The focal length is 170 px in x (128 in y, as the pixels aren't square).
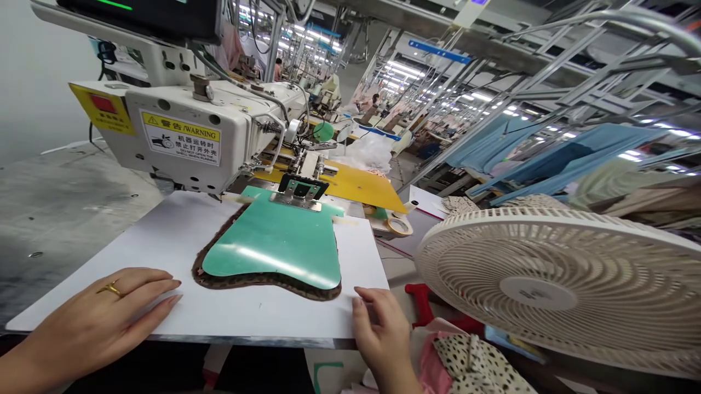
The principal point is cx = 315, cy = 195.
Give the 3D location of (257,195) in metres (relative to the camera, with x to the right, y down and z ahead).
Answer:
(-0.129, -0.001, 0.380)

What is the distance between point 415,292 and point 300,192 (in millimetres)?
1339

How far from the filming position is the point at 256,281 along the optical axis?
0.868 feet

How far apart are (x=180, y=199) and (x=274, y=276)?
0.280 m

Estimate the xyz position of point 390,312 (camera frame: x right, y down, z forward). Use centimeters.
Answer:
(10.2, 21.4, 23.6)

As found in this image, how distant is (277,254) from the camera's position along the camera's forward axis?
27.8 centimetres

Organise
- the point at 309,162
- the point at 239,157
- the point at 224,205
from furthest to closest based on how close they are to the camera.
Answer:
1. the point at 309,162
2. the point at 224,205
3. the point at 239,157

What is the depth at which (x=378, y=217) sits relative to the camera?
69.0 centimetres

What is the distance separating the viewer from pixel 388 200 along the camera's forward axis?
640mm

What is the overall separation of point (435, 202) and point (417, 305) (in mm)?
932

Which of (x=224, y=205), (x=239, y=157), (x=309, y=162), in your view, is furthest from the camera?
(x=309, y=162)

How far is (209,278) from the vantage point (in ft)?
0.812

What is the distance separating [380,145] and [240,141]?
2.652 ft

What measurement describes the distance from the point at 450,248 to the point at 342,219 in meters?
0.220

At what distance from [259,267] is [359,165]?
807 millimetres

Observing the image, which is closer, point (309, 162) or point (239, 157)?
point (239, 157)

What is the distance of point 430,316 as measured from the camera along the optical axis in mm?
1002

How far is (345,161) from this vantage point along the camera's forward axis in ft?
2.907

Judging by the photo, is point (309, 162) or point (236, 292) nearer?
point (236, 292)

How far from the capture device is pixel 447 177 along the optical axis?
358.5 centimetres

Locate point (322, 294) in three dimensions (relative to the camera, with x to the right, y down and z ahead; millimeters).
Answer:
(10, 211, 277)

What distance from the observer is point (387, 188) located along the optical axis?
0.725 meters
